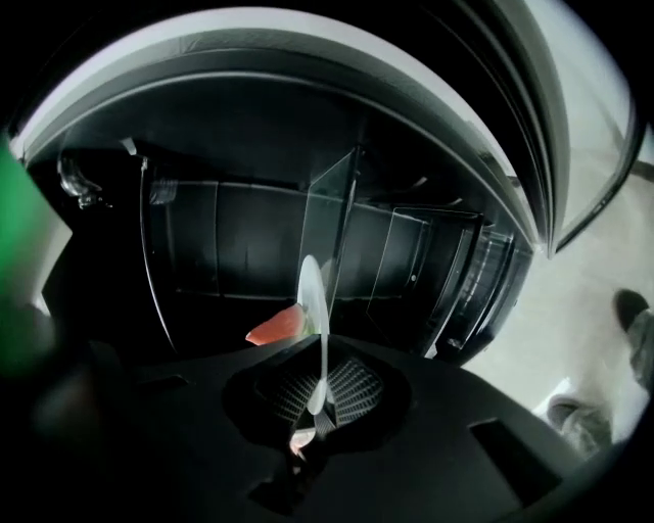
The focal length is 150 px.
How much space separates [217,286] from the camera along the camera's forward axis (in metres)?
0.35

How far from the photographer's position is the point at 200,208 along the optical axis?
0.28 m

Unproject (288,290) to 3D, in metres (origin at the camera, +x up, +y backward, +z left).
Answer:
(-0.081, -0.408, 0.104)

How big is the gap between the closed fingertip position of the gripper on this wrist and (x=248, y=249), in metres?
0.31

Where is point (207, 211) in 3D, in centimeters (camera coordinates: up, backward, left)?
(11.0, -28.8, 26.8)

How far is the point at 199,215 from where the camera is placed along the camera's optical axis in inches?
11.20

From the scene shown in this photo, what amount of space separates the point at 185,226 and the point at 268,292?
0.27 meters

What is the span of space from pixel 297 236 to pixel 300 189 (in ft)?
0.36

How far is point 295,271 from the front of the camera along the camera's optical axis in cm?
39.6

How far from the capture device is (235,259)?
343 millimetres

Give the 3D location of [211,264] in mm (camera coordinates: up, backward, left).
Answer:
(-8, -329, 287)

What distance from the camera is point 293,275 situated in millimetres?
399

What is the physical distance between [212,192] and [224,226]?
0.266 feet

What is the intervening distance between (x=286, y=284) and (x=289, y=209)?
0.19m

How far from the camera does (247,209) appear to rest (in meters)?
0.31

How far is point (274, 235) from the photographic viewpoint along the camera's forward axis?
0.35 m

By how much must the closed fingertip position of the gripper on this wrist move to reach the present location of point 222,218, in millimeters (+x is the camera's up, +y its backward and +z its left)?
(149, -196, 229)

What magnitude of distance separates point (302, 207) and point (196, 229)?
10.11 inches

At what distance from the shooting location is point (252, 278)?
0.37 meters

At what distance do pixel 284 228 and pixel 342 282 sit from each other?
218 millimetres
